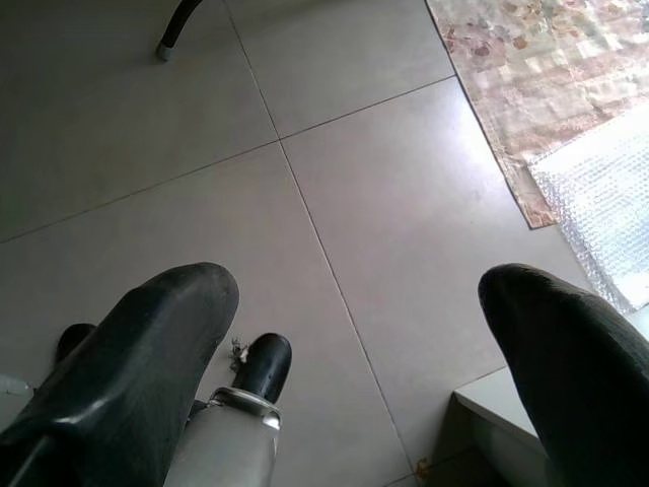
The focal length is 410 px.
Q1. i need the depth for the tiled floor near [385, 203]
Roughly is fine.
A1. 704 mm.

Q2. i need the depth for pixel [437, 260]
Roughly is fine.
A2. 687 mm.

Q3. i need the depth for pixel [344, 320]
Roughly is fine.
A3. 668 mm.

